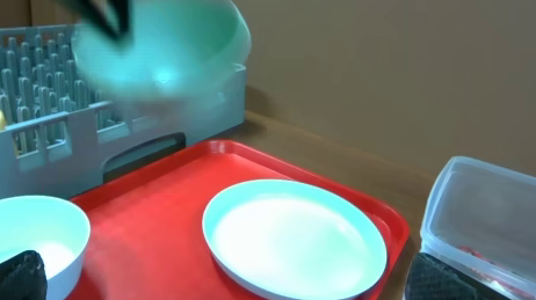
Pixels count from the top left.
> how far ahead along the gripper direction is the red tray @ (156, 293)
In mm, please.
160
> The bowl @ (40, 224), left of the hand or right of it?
left
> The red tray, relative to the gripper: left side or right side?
left
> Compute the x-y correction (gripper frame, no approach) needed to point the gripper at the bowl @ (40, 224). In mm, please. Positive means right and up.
(-172, -149)
